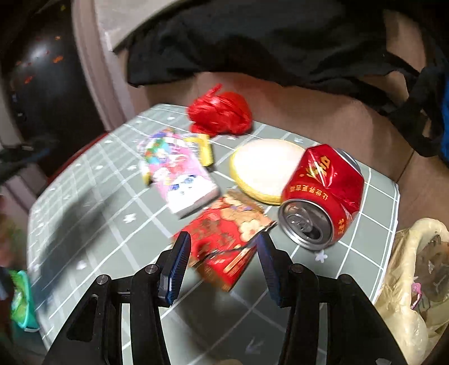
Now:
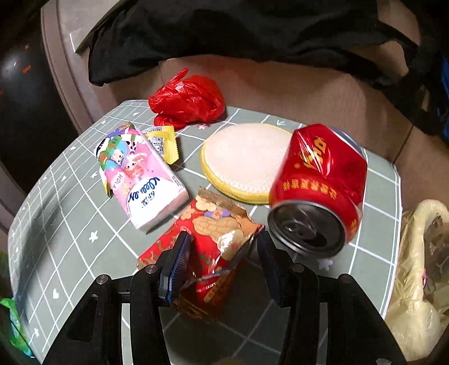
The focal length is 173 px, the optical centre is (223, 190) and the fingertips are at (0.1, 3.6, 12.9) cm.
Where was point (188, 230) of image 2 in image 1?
[216, 217]
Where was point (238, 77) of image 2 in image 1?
[265, 97]
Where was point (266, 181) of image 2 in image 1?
[281, 186]
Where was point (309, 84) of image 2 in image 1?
[325, 107]
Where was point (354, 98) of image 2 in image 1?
[363, 122]
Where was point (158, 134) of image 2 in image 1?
[195, 140]
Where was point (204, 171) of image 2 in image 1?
[232, 174]
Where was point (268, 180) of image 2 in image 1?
[282, 185]
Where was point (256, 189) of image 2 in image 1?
[272, 193]
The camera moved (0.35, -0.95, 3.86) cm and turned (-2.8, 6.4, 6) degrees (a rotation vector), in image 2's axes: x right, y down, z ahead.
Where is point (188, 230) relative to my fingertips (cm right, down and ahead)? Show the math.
Same point in image 1: (216, 217)
Lens distortion: small
Corrected for the turn = (216, 217) rotated by (2.8, -6.4, -6) degrees = (199, 210)
Disparity in y = 210 - 230 = -20 px
Pixels from centre = 210 - 190 = 20 px
Depth = (focal length · move down - pixels from centre · move ahead) / disparity = (173 · (-0.95) - 20 · 3.86) / (-20) = (-164.35 - 77.2) / (-20) = -241.55 / (-20) = 12.1 cm
Right of the camera ≈ -2.6 cm
Down from the camera ≈ 2.9 cm
Offset = (right, down, depth) - fingertips = (-2.6, 2.9, 12.1) - (0.1, 3.6, 12.9) = (-2.7, -0.7, -0.8) cm
Would closing now pinch that exact spot? maybe
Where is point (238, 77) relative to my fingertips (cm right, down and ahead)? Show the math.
Same point in image 1: (265, 97)
Lens distortion: too large to triangulate
Depth ≈ 21.4 cm
Right of the camera ≈ 2.2 cm
Down from the camera ≈ -16.5 cm
Offset = (right, down, depth) - fingertips = (2.2, -16.5, 21.4) - (0.1, 3.6, 12.9) = (2.1, -20.1, 8.5) cm
Would closing now pinch that exact spot? no
